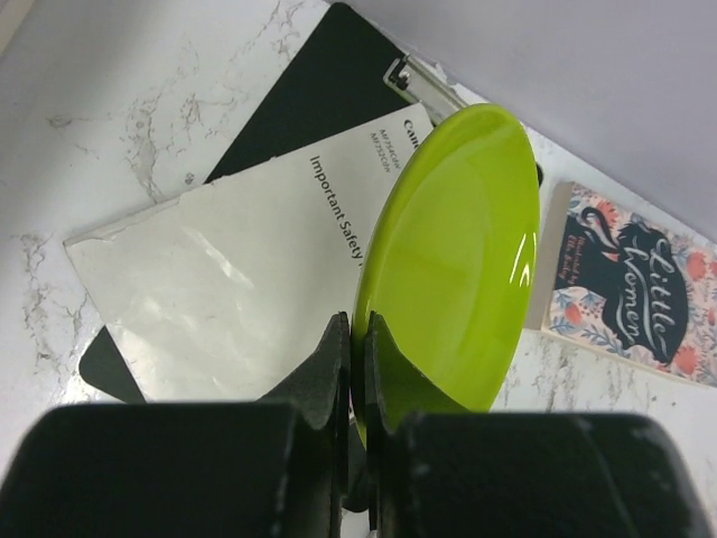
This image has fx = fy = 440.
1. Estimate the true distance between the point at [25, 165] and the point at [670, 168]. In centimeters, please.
Around 46.6 centimeters
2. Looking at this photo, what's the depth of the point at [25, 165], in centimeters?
Around 25.0 centimeters
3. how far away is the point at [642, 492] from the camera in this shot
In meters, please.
Around 0.030 meters
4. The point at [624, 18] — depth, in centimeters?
Around 24.8 centimeters
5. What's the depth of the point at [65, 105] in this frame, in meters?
Around 0.258 meters
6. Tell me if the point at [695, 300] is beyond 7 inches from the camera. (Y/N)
Y
